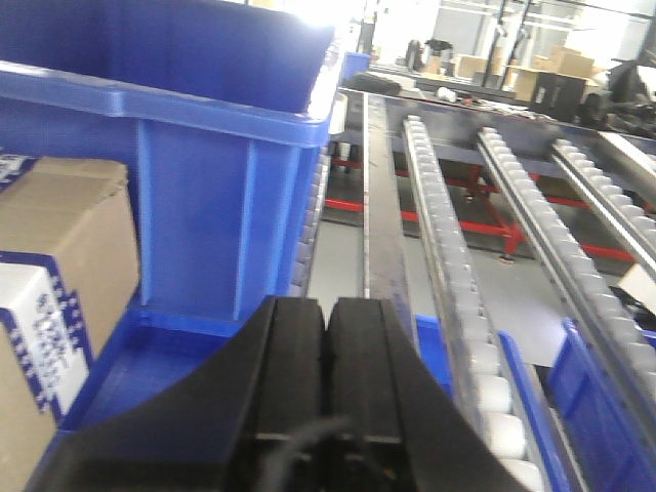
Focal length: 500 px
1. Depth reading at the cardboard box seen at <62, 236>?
257 mm
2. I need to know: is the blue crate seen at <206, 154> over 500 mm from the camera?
no
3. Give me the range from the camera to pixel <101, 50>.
705 mm
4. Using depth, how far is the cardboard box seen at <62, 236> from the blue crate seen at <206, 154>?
95 mm
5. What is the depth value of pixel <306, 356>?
96 mm
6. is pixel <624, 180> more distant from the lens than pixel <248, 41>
yes
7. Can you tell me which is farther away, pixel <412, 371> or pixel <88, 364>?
pixel <88, 364>
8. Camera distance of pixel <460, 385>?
398 mm
